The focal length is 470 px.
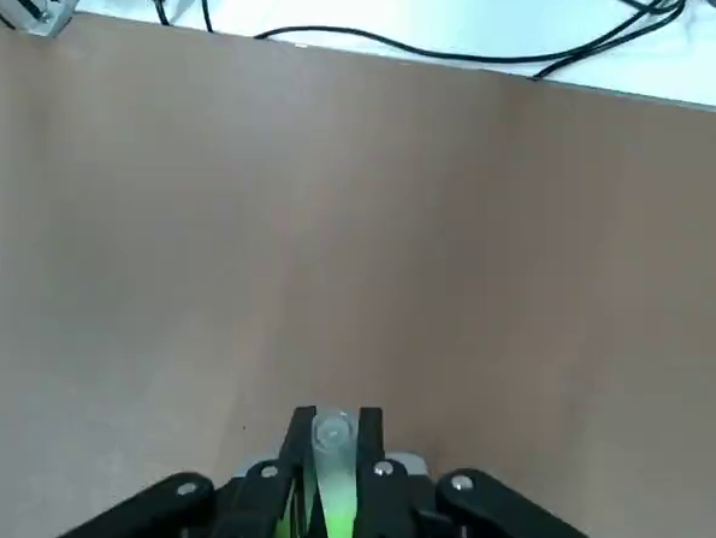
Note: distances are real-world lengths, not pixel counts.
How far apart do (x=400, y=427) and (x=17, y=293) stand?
31.9 centimetres

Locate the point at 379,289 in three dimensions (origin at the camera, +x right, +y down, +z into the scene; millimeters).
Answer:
(15, 14, 327)

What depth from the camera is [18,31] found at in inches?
18.52

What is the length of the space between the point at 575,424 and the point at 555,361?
0.127ft

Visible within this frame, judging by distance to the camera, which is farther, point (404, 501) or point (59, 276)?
point (59, 276)

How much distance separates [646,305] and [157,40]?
18.41 inches

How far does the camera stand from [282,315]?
33.2 centimetres

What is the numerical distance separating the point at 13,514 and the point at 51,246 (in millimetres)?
196

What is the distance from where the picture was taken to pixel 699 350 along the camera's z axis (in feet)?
0.919

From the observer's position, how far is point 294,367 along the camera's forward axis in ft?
1.046

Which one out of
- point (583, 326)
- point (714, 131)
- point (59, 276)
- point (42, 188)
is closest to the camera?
point (583, 326)

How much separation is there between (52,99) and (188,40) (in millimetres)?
138

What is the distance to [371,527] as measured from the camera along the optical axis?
0.271ft

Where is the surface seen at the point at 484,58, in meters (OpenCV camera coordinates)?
(0.104, -0.173, 0.377)

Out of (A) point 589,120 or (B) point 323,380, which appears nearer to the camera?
(B) point 323,380

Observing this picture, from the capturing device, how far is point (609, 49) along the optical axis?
0.365 m

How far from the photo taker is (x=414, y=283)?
1.063 ft

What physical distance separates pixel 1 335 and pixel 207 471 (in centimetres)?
20.3

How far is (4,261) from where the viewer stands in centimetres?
38.5

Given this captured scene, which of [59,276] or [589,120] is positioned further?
[59,276]

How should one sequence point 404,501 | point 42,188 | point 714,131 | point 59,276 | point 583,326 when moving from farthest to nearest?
1. point 42,188
2. point 59,276
3. point 714,131
4. point 583,326
5. point 404,501

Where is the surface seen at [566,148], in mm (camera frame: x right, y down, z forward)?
(153, -89, 338)

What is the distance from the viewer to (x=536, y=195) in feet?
1.084
